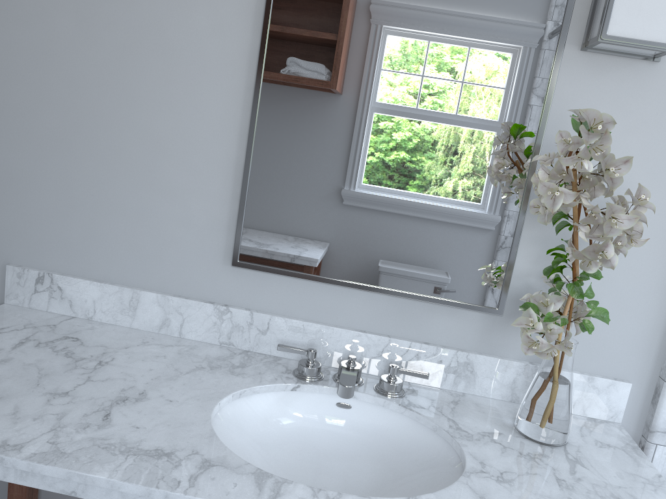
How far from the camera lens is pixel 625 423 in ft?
4.83

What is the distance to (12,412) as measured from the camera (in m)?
1.07

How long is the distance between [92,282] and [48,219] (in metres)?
0.21

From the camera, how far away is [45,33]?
1.45m

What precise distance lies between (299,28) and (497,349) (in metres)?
0.93

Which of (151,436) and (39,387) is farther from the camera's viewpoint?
(39,387)

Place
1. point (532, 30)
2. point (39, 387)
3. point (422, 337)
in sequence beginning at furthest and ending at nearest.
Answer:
point (422, 337) → point (532, 30) → point (39, 387)

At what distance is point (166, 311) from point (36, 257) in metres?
0.39

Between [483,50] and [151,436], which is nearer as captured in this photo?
[151,436]

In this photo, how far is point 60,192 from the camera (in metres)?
1.52

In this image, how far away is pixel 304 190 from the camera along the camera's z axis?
4.67 ft

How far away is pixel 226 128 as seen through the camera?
144cm

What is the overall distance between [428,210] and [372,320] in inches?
12.6

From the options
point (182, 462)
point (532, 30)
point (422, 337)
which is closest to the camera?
point (182, 462)

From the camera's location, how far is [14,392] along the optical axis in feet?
3.73

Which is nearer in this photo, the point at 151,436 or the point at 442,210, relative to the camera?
the point at 151,436

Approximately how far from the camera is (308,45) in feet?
4.46

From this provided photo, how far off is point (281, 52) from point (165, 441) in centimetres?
90

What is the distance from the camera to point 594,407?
1.45 m

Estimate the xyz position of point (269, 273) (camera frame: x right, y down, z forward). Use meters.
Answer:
(-0.16, 0.06, 1.47)

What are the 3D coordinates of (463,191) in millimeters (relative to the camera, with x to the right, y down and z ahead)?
(313, -138, 1384)

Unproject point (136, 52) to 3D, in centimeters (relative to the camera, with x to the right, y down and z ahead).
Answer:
(-49, -49, 143)

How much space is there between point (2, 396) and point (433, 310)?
0.97 meters
